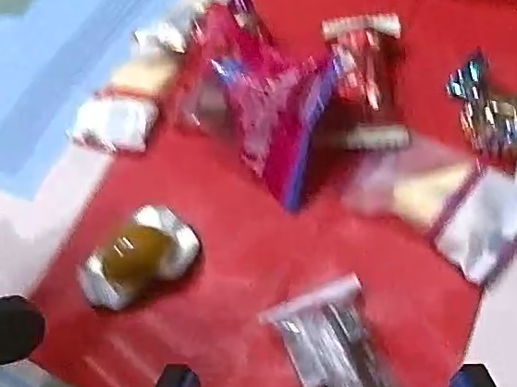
<question>If the camera pans left, does the round foil-packed yolk snack leave the frame later or earlier than whatever is at the centre right now?</question>
<answer>later</answer>
<question>Cropping away the half of the image without the round foil-packed yolk snack, which half would be kept, left or right?</question>
<answer>left</answer>
